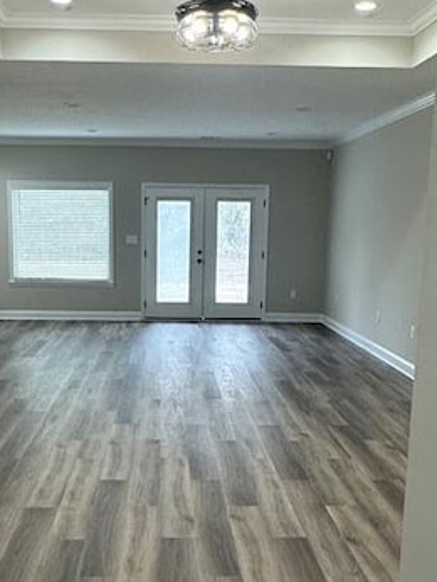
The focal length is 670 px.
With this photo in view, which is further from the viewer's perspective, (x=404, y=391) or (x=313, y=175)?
(x=313, y=175)

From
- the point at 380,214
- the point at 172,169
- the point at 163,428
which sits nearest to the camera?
the point at 163,428

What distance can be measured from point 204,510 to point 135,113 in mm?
4763

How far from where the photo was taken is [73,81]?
5485mm

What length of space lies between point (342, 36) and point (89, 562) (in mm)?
3970

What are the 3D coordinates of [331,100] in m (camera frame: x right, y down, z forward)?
(0.99, -1.66, 6.22)

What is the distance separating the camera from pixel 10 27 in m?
4.79

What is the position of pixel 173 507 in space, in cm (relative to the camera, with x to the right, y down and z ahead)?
(-23, 113, 336)

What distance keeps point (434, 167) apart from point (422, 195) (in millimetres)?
3977

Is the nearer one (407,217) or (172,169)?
(407,217)

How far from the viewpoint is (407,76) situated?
5314mm

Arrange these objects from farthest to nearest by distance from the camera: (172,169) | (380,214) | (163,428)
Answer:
1. (172,169)
2. (380,214)
3. (163,428)

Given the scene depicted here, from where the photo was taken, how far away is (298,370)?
6.65 metres

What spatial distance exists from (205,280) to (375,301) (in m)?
2.89

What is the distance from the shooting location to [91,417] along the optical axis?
4889mm

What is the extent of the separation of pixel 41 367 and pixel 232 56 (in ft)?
11.2

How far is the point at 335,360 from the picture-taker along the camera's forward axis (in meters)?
7.17

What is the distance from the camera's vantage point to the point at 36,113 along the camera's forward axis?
709 cm

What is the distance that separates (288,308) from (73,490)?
21.6 ft

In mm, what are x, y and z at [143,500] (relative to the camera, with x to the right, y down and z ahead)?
(-400, 1119, 3429)

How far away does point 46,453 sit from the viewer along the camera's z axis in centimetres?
409

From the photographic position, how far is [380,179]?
24.3 ft
